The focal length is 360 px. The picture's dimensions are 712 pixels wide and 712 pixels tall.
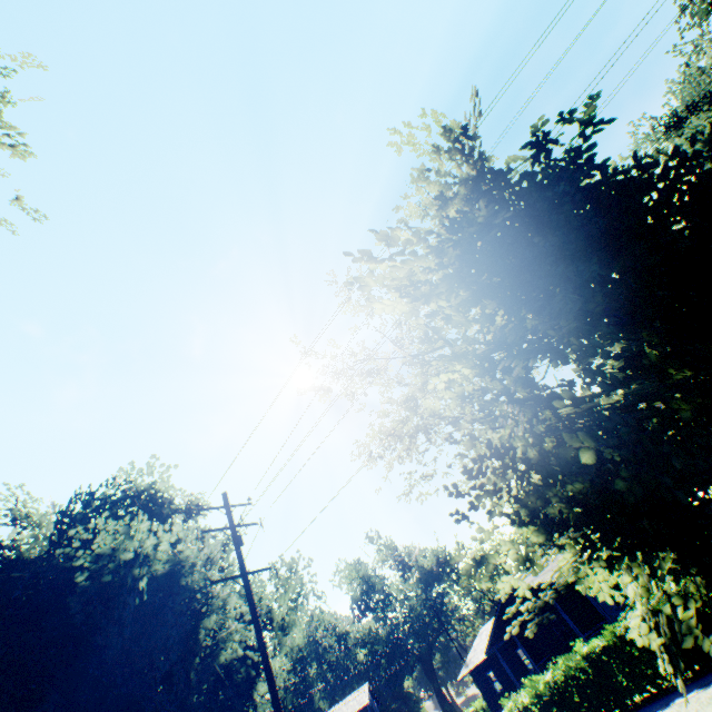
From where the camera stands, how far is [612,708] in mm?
14820

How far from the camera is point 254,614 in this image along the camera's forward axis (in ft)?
34.4

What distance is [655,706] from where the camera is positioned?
1266 cm

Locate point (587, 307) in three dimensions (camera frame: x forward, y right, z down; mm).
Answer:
(2543, 1657, -346)

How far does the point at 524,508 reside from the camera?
314cm

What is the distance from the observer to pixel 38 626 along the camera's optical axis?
614 inches

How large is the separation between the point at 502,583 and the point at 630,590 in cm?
84

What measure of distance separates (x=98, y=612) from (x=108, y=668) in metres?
2.51

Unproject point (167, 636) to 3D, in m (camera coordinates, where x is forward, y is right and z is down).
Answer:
(18.44, -9.77, 14.55)

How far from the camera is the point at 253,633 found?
20.0 m

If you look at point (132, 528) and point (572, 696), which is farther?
point (132, 528)

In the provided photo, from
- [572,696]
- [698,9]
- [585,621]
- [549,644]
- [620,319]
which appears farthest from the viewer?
[698,9]

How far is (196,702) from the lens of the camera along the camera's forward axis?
18.0 metres

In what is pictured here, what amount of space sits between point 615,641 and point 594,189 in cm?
1932

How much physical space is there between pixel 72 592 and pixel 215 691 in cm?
1018

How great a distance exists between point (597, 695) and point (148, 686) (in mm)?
20570

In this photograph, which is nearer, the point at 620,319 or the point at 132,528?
the point at 620,319

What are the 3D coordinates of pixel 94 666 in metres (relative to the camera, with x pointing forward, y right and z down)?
(15.02, -11.05, 13.12)

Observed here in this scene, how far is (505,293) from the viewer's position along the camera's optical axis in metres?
3.14

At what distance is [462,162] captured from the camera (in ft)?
12.2

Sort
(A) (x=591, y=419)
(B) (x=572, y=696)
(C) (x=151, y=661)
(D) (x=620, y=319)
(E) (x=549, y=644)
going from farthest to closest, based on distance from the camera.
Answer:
(E) (x=549, y=644) → (C) (x=151, y=661) → (B) (x=572, y=696) → (D) (x=620, y=319) → (A) (x=591, y=419)

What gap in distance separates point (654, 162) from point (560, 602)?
37117 mm

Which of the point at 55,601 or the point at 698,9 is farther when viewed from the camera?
the point at 698,9
